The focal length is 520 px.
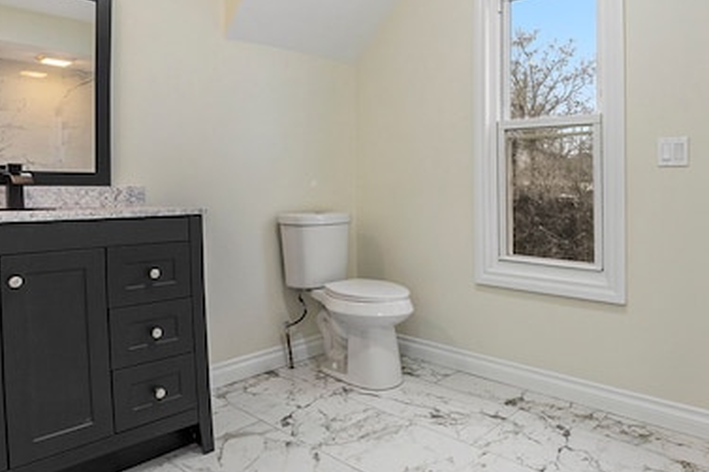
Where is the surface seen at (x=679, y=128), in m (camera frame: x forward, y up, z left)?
(1.92, 0.43, -1.29)

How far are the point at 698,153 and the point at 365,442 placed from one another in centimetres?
170

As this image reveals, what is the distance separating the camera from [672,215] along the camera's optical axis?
1975 mm

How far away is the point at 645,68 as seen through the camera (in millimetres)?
1979

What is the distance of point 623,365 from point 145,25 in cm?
257

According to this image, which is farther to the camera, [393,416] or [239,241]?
[239,241]

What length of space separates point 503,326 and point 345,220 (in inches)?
39.5

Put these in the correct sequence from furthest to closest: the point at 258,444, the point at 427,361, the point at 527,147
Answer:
the point at 427,361, the point at 527,147, the point at 258,444

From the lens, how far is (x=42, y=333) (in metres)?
1.74

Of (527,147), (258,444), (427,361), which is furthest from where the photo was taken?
(427,361)

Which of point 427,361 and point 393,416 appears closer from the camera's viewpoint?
point 393,416

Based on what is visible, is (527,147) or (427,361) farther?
(427,361)

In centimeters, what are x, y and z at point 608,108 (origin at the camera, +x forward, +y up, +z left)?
(211, 55, -110)

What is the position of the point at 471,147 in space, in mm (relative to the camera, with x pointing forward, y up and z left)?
(2633, 465, -614)

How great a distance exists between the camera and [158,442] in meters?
2.08

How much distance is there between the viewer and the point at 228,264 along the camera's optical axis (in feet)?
8.96

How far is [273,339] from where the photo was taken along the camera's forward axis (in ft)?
9.66

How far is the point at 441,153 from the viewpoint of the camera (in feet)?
9.10

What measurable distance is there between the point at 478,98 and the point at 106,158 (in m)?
1.72

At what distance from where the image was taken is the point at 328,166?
3.13m

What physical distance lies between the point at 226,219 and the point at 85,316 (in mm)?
977

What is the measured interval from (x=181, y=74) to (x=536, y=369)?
2.19 metres

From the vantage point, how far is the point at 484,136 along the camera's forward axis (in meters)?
2.57
